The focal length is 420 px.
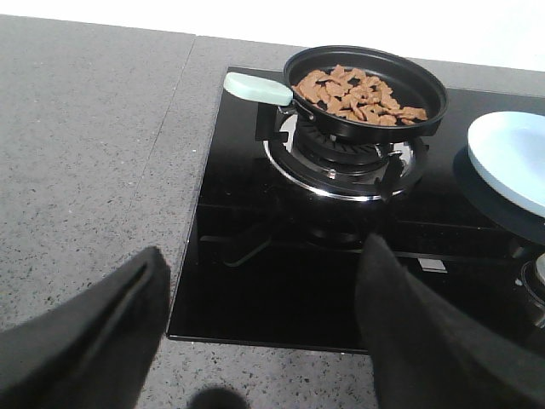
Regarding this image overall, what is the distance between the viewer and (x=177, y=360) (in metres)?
0.285

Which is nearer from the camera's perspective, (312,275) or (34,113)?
(312,275)

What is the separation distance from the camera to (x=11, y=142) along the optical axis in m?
0.432

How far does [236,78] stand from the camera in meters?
0.327

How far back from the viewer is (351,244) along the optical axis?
14.70 inches

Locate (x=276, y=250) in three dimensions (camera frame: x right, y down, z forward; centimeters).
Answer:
(0.3, 5.6, 36.0)

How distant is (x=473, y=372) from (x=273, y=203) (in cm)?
33.5

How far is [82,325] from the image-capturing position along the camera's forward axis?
0.075 m

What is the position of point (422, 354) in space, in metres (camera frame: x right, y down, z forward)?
(0.030, 0.034, 0.084)

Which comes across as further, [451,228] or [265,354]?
[451,228]

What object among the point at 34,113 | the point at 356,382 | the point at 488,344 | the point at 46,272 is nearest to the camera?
the point at 488,344

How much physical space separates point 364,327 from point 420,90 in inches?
15.12

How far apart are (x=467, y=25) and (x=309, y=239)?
0.490m

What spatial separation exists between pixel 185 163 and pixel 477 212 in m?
0.301

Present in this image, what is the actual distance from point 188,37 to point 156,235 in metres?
0.404

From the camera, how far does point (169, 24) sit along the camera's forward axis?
2.176 ft

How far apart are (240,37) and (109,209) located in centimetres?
40.6

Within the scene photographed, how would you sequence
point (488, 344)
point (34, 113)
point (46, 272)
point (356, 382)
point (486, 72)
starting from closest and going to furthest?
point (488, 344) < point (356, 382) < point (46, 272) < point (34, 113) < point (486, 72)

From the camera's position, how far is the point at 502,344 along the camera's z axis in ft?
0.240

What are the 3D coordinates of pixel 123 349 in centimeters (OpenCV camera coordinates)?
(-3.1, 3.4, 8.8)

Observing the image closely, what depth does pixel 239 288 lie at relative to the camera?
328mm

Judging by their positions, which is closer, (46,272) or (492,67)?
(46,272)

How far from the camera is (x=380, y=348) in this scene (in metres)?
0.102
